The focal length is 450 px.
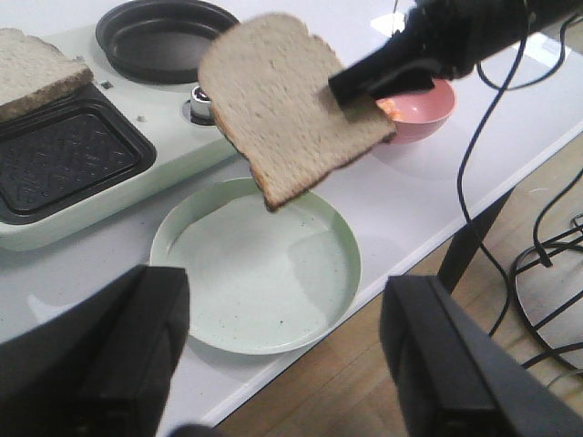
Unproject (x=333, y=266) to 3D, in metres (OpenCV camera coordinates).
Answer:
(0.039, 0.063, 0.414)

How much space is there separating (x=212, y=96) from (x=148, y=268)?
0.229 metres

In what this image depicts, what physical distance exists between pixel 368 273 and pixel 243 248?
0.119 metres

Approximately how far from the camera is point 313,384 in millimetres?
1121

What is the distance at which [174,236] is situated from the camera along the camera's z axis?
1.358 feet

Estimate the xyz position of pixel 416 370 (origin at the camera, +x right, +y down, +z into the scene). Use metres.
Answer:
(0.024, 0.033, 0.085)

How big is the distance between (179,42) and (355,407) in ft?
3.072

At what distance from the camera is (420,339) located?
87 mm

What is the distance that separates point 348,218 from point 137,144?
0.722 feet

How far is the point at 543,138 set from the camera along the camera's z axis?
0.587m

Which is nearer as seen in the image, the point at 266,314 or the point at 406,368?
the point at 406,368

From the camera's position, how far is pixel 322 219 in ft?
1.462

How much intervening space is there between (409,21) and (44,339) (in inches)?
11.08

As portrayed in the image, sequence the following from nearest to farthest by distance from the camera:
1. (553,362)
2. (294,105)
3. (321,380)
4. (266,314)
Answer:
(294,105) < (266,314) < (321,380) < (553,362)

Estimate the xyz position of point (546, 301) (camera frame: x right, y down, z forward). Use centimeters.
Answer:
(75.0, 30.6, 133.2)

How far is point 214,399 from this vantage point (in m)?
0.330

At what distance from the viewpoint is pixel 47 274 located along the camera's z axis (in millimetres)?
385

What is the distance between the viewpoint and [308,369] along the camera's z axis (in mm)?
1145

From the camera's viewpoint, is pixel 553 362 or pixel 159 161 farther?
pixel 553 362

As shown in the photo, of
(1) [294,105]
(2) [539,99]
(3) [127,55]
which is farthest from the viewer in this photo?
(2) [539,99]

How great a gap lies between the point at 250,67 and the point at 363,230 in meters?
0.209

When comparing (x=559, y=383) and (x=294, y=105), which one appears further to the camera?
(x=559, y=383)

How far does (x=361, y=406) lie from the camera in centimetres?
109.9
